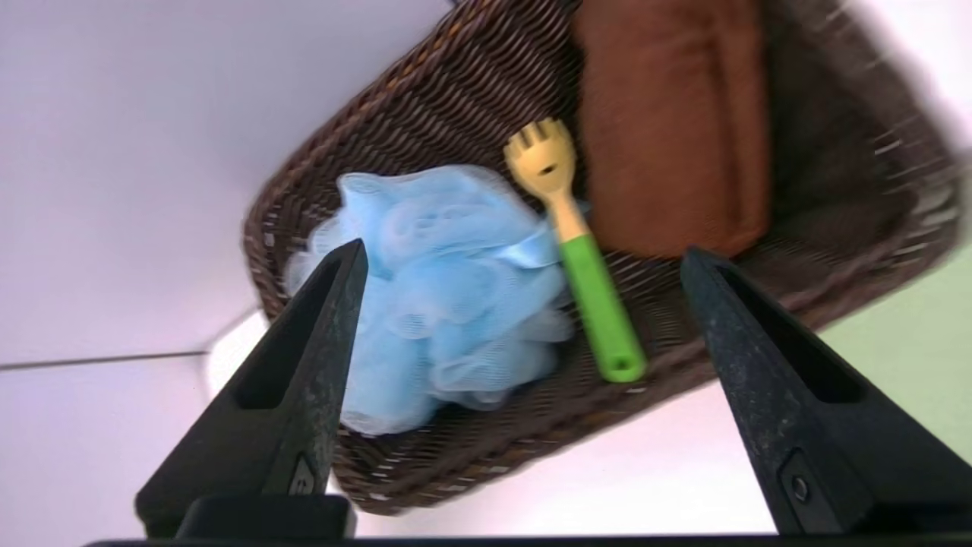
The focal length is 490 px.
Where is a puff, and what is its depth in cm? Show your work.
Position in the image: (447, 289)
Edges: (398, 175), (455, 403)
Size in the image = √((455 − 398)² + (403 − 175)²) = 235 px
Real size ≈ 11.8 cm
Depth = focal length × real size ÷ size in the image = 490 × 11.8 ÷ 235 = 24.6 cm
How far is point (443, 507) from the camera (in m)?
0.337
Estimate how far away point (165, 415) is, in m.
0.425
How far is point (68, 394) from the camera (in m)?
0.376
